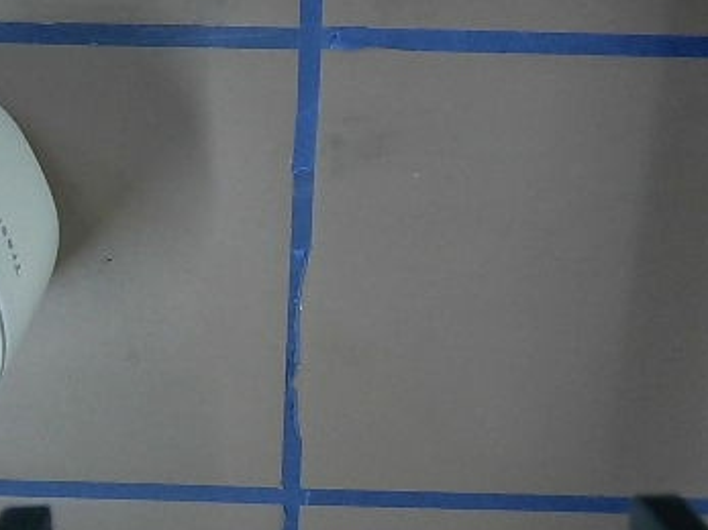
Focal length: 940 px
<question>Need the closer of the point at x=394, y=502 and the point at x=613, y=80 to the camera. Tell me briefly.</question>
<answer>Should be the point at x=613, y=80.</answer>
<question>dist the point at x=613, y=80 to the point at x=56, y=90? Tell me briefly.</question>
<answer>Best guess: 253 millimeters.</answer>
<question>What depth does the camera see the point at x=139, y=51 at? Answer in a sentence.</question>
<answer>The depth is 412 millimeters.</answer>
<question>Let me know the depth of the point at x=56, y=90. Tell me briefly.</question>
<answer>Approximately 416 millimeters.</answer>
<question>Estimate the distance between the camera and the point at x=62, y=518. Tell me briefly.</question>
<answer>Estimated at 501 millimeters.</answer>
